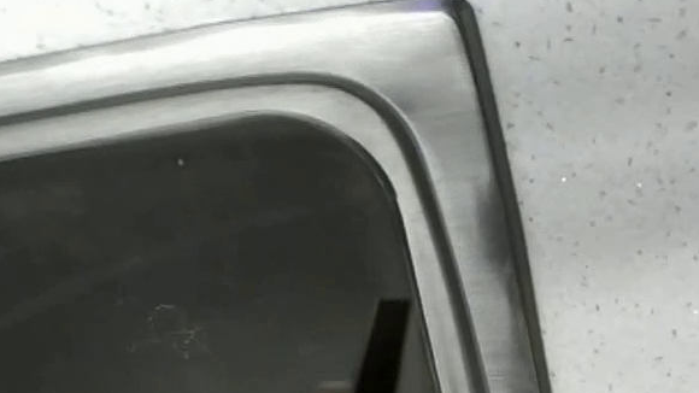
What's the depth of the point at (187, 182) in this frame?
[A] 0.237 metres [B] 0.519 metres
[B]

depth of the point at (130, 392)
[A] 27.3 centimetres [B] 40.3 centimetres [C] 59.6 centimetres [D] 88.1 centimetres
[C]

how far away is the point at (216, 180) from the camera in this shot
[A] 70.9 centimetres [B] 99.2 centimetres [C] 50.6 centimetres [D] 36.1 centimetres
[C]

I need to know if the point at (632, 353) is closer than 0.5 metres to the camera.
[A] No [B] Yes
[B]

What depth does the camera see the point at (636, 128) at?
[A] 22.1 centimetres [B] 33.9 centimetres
[B]

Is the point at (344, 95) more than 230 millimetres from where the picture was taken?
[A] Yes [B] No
[A]

